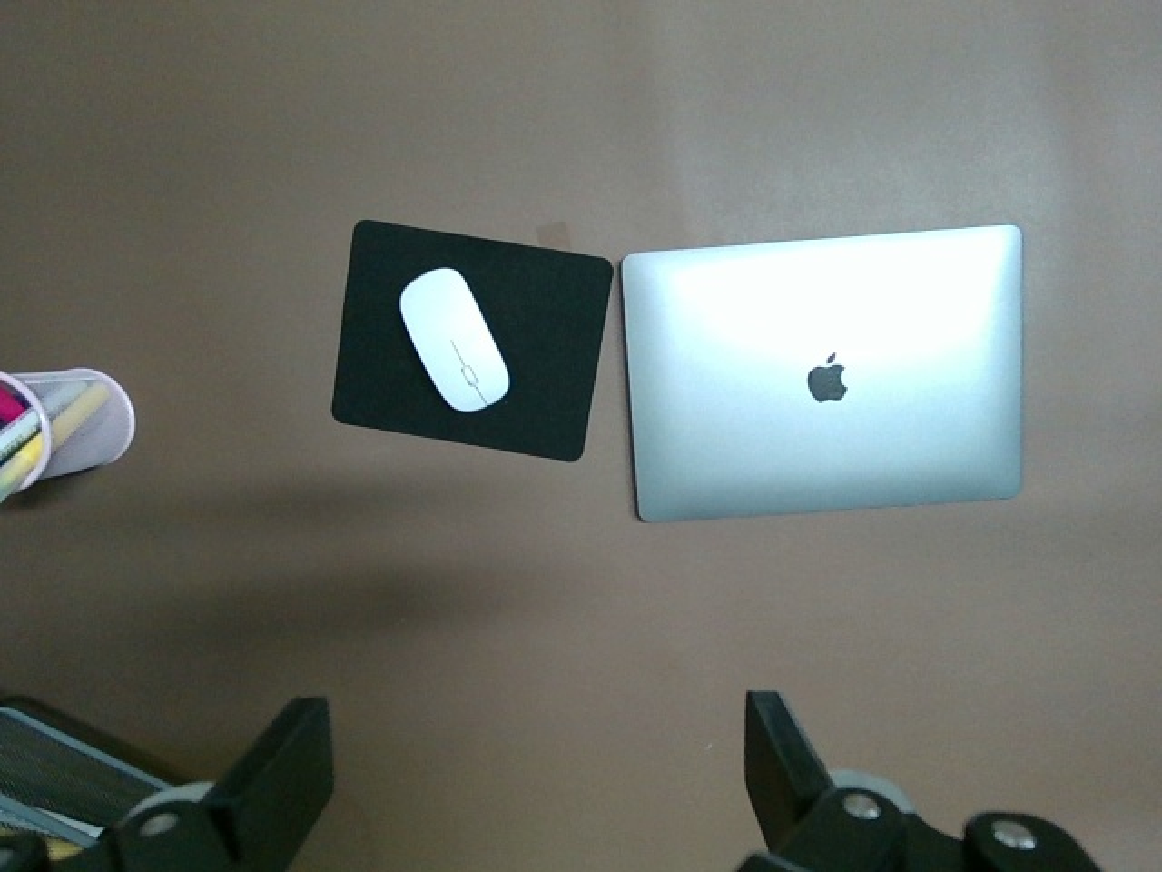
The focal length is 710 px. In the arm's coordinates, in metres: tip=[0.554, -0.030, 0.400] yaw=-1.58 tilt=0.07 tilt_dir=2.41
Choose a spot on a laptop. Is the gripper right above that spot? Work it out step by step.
Laptop: at (817, 373)
Where the gripper would land: (599, 448)
Gap right in the image ≈ 0.171 m
Gap up in the image ≈ 0.058 m
Image right, in the arm's axes = (cos(yaw), sin(yaw)) = (cos(-1.58), sin(-1.58)) = (-0.009, -1.000)
Image up, in the arm's axes = (-sin(yaw), cos(yaw)) = (1.000, -0.009)
Move = gap right * image right + gap up * image up = 0.171 * (-0.009, -1.000) + 0.058 * (1.000, -0.009) = (0.056, -0.172) m
Target = tip + move = (0.554, -0.030) + (0.056, -0.172) = (0.610, -0.202) m
Length of the move = sqrt(0.056^2 + (-0.172)^2) = 0.181 m
Lined up (within 0.02 m)? 0.181 >= 0.02, so no
